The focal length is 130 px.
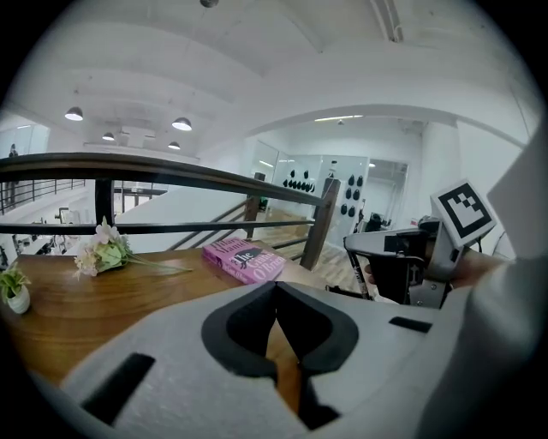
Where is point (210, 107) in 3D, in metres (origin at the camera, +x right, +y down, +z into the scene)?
(-1.898, -3.359, 2.973)

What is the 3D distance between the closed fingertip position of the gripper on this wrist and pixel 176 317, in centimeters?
8.5

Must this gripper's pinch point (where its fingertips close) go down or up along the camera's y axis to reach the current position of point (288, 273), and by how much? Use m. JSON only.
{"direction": "down", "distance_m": 0.128}

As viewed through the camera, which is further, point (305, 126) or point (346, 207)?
point (305, 126)

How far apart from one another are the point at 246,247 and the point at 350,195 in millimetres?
3206

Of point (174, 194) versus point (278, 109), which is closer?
point (174, 194)

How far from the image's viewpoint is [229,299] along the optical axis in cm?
7.4

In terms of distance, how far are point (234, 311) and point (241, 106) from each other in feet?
12.90

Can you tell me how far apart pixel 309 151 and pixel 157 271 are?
13.985 feet

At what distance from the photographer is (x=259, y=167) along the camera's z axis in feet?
12.24

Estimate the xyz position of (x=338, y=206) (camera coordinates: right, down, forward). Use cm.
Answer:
(167.9, -30.6, 308.1)

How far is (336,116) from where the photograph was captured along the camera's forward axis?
1.34 meters

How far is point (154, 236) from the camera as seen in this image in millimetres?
1406

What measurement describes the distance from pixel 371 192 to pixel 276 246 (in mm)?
3781

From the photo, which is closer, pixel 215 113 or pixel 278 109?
pixel 278 109

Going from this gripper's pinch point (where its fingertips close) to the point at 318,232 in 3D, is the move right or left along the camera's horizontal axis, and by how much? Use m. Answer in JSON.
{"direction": "right", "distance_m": 0.481}

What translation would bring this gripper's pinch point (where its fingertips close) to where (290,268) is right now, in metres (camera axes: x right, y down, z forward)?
(0.055, 0.125, 0.324)

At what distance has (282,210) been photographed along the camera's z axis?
156.95 inches

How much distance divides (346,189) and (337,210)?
0.56 metres

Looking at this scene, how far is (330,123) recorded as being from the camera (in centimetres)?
289.8

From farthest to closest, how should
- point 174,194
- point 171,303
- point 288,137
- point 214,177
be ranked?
point 288,137 → point 174,194 → point 214,177 → point 171,303

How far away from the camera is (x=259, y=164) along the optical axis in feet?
12.21

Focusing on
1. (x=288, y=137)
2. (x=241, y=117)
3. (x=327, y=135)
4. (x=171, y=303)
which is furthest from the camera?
(x=288, y=137)

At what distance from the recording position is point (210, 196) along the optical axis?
191.7 centimetres

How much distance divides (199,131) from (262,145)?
249.0 cm

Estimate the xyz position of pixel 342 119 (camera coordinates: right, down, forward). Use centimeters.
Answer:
(165.4, -235.9, 242.4)

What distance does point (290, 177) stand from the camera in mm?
4244
